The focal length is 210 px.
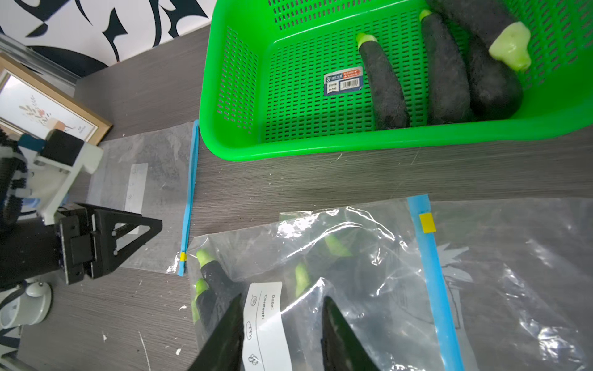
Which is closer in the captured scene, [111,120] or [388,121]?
[388,121]

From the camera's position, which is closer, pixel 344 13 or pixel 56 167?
pixel 56 167

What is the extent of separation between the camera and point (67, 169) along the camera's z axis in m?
0.217

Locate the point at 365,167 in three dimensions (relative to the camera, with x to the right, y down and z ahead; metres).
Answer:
(0.104, -0.024, 0.268)

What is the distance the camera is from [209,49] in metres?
0.281

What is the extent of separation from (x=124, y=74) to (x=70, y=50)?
0.160m

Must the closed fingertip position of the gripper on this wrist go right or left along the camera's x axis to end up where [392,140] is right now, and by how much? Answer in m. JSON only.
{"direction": "right", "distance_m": 0.089}

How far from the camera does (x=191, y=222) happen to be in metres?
0.367

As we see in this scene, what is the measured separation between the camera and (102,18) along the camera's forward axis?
0.467m

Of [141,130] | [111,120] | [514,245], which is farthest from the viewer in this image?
[111,120]

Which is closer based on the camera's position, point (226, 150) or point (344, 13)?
point (226, 150)

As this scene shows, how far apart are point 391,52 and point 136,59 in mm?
613

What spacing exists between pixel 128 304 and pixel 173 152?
28.1 centimetres

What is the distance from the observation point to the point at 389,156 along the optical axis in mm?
260

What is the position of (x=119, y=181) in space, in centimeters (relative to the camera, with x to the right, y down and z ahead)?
(-37.5, -1.2, 46.9)

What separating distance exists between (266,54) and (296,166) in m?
0.197

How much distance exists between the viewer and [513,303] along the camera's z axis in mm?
191

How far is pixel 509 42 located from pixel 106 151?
719 mm

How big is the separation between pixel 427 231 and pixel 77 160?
346mm

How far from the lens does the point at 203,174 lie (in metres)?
0.376

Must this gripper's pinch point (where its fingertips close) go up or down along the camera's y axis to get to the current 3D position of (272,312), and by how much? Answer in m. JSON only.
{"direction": "down", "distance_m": 0.060}

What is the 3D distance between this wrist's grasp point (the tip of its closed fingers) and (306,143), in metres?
0.141

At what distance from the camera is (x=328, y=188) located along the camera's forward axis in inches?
11.12

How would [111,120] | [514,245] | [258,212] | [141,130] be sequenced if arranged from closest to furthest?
[514,245], [258,212], [141,130], [111,120]

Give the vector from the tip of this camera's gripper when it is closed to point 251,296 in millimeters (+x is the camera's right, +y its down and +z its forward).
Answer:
(-36, 57, 124)

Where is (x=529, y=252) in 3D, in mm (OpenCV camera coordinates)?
(219, 54, 186)

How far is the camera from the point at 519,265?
19.0cm
